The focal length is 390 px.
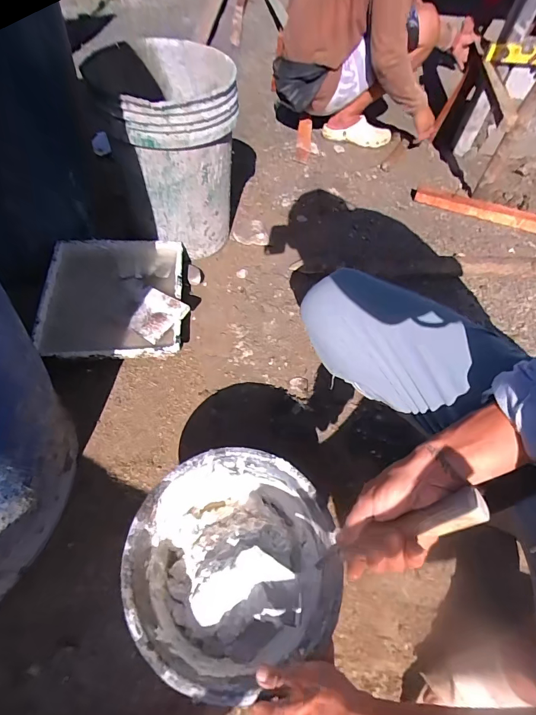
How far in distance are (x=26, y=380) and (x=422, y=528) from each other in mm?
516

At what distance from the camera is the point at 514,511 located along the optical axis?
0.39 m

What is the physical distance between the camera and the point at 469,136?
1.80 meters

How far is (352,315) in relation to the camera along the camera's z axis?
0.46 meters

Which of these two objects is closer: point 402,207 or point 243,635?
point 243,635

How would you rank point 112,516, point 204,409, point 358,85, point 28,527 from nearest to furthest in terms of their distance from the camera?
point 28,527 → point 112,516 → point 204,409 → point 358,85

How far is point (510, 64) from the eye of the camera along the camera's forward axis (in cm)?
154.6

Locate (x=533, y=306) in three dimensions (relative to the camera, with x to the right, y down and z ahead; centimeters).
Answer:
(69.4, -13.3, 101.9)

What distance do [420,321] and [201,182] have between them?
625mm

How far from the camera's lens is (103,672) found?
53.5 centimetres

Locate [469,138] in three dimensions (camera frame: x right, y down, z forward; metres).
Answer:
(0.934, -1.016, 1.806)

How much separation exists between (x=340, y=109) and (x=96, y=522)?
165.5 centimetres

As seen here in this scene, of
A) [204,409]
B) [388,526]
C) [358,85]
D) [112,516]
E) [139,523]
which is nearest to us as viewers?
[388,526]

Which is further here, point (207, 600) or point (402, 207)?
point (402, 207)

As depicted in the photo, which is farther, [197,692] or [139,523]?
[139,523]

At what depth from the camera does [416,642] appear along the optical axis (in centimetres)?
55.6

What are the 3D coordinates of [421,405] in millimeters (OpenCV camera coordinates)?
(176, 55, 446)

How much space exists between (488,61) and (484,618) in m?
1.96

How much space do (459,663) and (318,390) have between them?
1.554ft

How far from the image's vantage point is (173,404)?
781 mm

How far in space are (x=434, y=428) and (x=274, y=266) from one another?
27.90 inches

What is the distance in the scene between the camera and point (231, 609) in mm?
472

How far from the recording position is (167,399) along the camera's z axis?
2.576ft
